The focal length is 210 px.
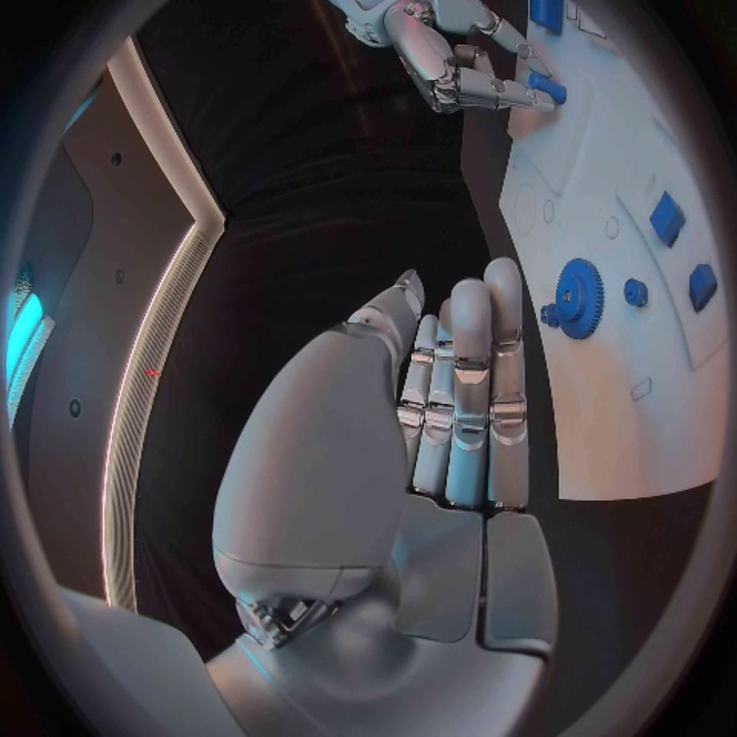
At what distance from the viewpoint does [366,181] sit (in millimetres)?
922

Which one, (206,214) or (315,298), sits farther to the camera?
(206,214)

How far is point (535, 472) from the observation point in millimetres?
215

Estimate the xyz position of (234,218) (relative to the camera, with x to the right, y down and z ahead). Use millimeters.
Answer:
(-972, -846, 1129)

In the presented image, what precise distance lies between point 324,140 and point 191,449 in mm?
1402

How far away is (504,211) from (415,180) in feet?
2.670

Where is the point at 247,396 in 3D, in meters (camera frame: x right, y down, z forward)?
(-0.475, 0.087, 0.710)

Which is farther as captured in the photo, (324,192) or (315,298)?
(324,192)

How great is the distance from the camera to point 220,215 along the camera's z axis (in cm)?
110.1

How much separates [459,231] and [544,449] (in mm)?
783

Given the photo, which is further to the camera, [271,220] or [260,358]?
[271,220]

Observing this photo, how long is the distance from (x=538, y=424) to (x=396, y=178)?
1.076 m

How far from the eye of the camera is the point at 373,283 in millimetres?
736

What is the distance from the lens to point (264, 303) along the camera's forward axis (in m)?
0.823

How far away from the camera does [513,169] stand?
0.676 feet

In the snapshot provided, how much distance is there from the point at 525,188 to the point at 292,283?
83.8cm

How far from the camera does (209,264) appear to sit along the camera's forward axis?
1.039 m

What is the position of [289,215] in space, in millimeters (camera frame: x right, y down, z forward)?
(-455, -675, 975)

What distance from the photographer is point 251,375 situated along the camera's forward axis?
73.3cm

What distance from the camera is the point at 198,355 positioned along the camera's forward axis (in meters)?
0.824

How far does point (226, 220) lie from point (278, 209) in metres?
0.537
